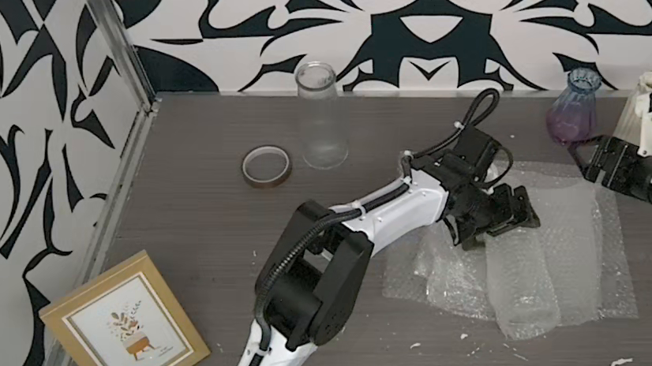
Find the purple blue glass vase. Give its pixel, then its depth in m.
(575, 109), 1.073 m
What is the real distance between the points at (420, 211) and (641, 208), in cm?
43.4
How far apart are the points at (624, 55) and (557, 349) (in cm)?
62.0
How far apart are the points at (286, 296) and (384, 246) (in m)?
0.120
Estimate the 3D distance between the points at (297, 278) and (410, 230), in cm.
16.6
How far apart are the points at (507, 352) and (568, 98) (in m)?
0.464
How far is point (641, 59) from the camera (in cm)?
121.0
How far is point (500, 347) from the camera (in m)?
0.905
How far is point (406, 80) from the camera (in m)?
1.245
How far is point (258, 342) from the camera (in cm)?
62.6
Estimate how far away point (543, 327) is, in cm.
91.2
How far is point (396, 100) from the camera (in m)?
1.273
